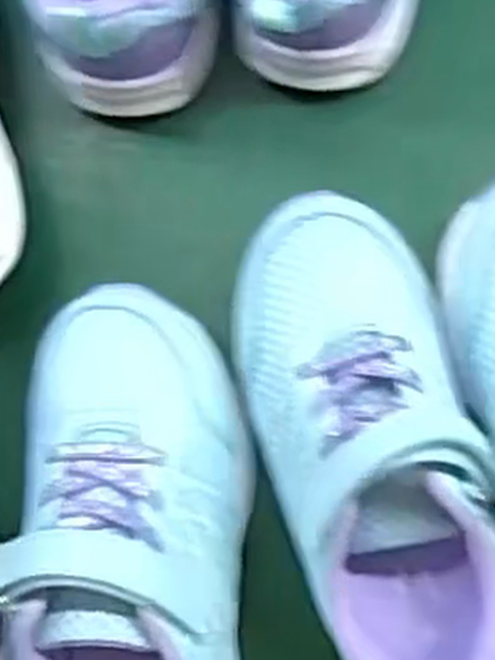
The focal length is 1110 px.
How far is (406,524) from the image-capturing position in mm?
356

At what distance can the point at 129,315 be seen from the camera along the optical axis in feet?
1.328

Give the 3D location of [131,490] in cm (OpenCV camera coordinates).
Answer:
(-4.0, 5.5, 37.8)

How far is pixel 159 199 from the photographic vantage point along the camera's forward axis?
455mm

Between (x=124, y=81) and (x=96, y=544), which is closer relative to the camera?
(x=96, y=544)

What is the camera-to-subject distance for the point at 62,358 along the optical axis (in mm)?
399

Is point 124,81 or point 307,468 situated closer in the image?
point 307,468

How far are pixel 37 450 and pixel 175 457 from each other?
50mm

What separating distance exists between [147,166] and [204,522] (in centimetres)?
15.1

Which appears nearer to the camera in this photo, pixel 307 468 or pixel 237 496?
pixel 307 468

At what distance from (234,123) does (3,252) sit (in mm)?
111

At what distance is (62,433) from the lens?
389mm

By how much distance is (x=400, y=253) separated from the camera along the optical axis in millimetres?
404

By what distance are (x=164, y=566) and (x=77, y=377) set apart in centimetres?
7.6

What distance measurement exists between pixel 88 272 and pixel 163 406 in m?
0.090

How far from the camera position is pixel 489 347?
0.380m

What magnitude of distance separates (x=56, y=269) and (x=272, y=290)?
111 mm

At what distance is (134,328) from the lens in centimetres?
40.2

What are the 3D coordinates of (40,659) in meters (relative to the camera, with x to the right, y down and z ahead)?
(-0.070, 0.112, 0.375)

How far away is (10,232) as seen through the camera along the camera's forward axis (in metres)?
0.426

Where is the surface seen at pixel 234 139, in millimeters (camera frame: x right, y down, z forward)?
(-5, -79, 462)
